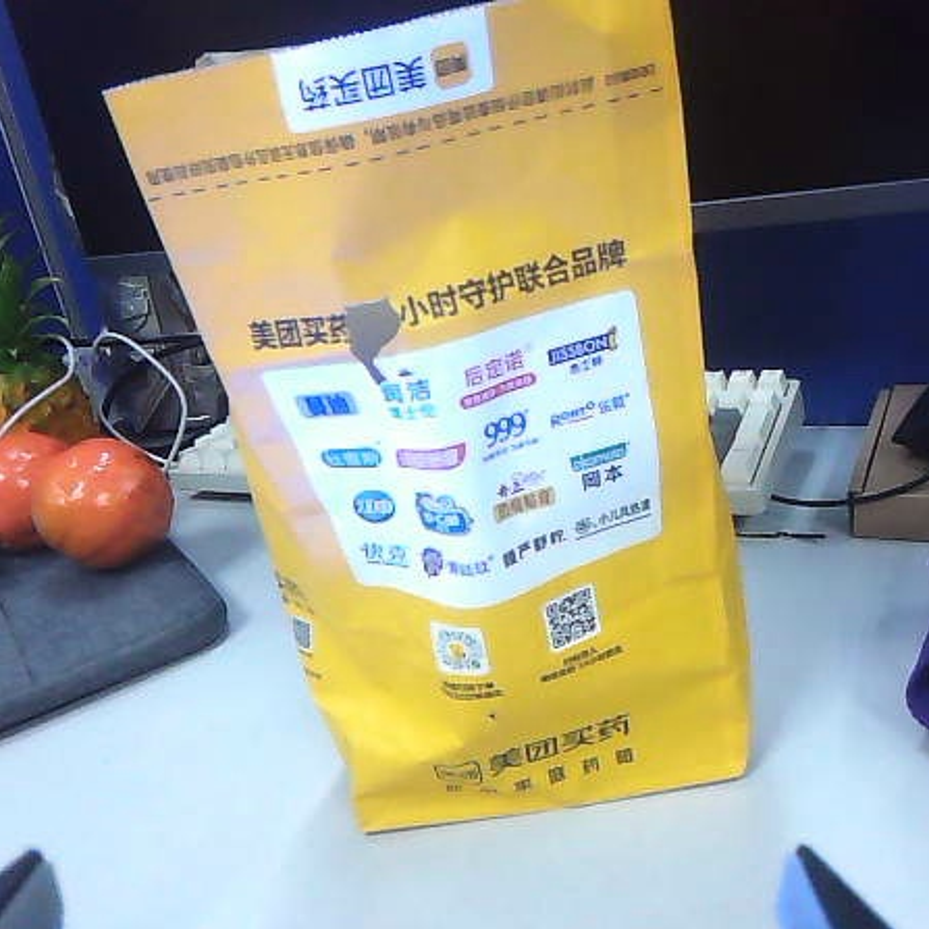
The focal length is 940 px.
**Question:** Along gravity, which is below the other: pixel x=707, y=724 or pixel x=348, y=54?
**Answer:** pixel x=707, y=724

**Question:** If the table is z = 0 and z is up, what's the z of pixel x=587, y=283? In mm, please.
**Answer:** 203 millimetres

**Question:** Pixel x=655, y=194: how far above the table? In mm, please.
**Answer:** 223 millimetres

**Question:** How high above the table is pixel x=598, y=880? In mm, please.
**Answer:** 0 millimetres

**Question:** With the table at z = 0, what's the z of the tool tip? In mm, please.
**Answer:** 189 millimetres

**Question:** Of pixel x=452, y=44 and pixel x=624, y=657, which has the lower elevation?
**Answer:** pixel x=624, y=657

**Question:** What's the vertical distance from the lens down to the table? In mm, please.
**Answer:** 259 millimetres

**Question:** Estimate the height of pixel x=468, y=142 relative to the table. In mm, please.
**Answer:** 245 millimetres

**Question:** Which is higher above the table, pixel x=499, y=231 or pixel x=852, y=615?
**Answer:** pixel x=499, y=231

